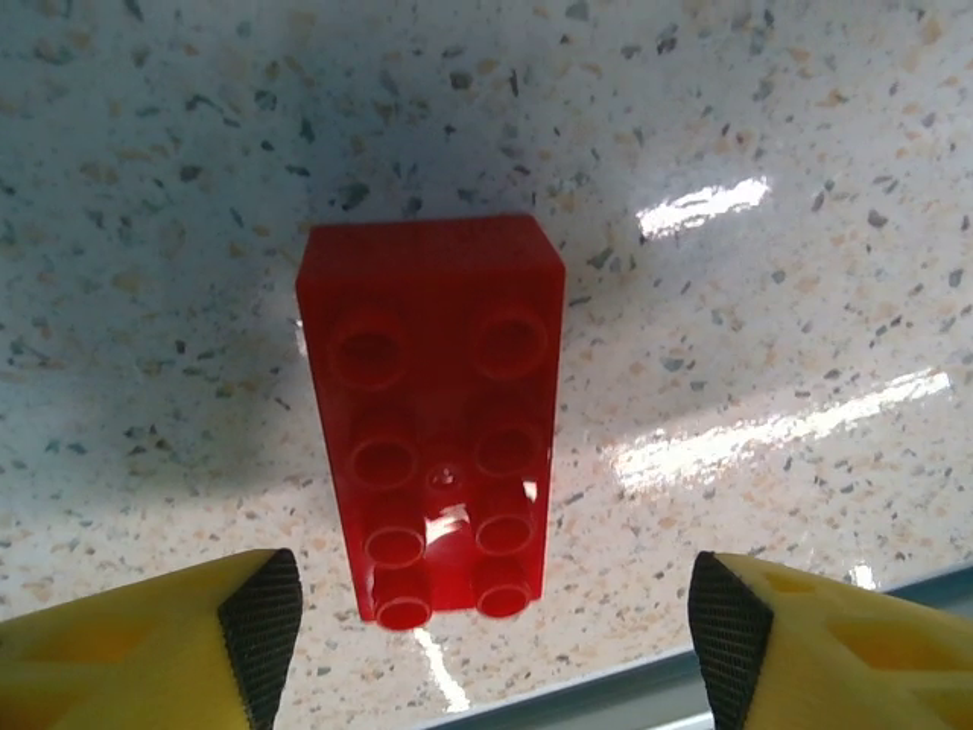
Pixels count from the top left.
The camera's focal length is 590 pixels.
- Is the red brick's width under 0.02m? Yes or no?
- No.
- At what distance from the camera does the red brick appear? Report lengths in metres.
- 0.08m.
